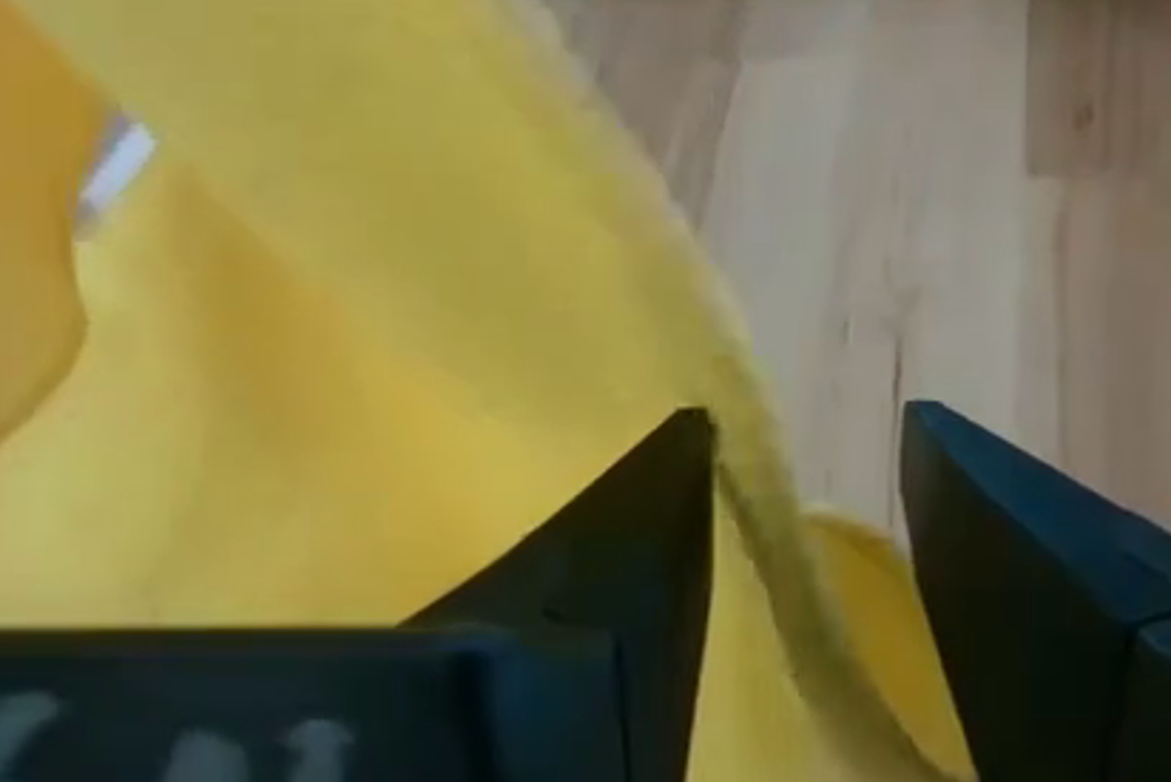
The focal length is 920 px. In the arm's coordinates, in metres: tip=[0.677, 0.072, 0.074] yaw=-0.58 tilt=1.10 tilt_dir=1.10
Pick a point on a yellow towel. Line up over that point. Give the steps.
Yellow towel: pixel (237, 422)
Where the gripper would land: (857, 641)
Error right in the picture ~ -0.125 m
Error up in the picture ~ 0.051 m
Picture right, in the arm's axes = (cos(yaw), sin(yaw)) = (cos(-0.58), sin(-0.58)) = (0.836, -0.548)
Picture up, in the arm's axes = (-sin(yaw), cos(yaw)) = (0.548, 0.836)
Move = error right * picture right + error up * picture up = -0.125 * (0.836, -0.548) + 0.051 * (0.548, 0.836) = (-0.077, 0.111) m
New position = tip + move = (0.677, 0.072) + (-0.077, 0.111) = (0.600, 0.183) m
Distance to move = sqrt((-0.077)**2 + 0.111**2) = 0.135 m
Lined up to begin with (within 0.02 m)? 0.135 >= 0.02, so no
